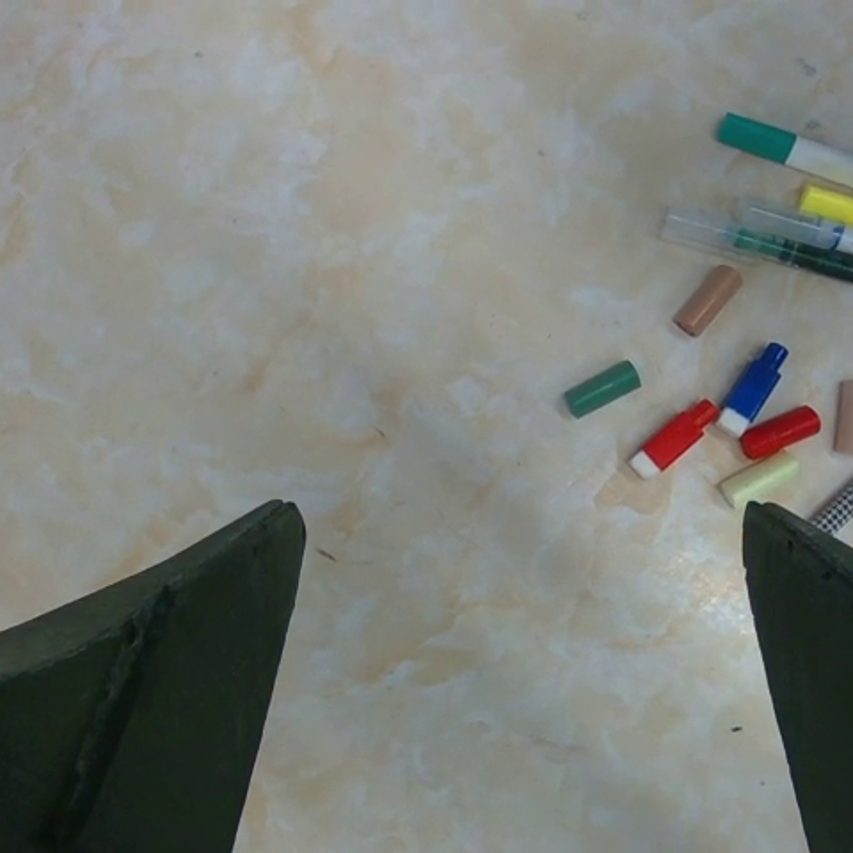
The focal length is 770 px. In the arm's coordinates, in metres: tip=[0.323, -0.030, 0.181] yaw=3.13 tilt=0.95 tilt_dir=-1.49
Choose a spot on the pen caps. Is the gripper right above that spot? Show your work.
Pen caps: pixel (781, 430)
Going straight down, the gripper lands at: (567, 504)
Gap right in the picture ~ 0.086 m
Gap up in the picture ~ 0.030 m
Picture right, in the arm's axes = (cos(yaw), sin(yaw)) = (cos(3.13), sin(3.13)) = (-1.000, 0.012)
Picture up, in the arm's axes = (-sin(yaw), cos(yaw)) = (-0.012, -1.000)
Move = gap right * picture right + gap up * picture up = 0.086 * (-1.000, 0.012) + 0.030 * (-0.012, -1.000) = (-0.086, -0.029) m
Target = tip + move = (0.323, -0.030) + (-0.086, -0.029) = (0.237, -0.059) m
Distance to move = sqrt((-0.086)**2 + (-0.029)**2) = 0.091 m
Lined up (within 0.02 m)? 0.091 >= 0.02, so no
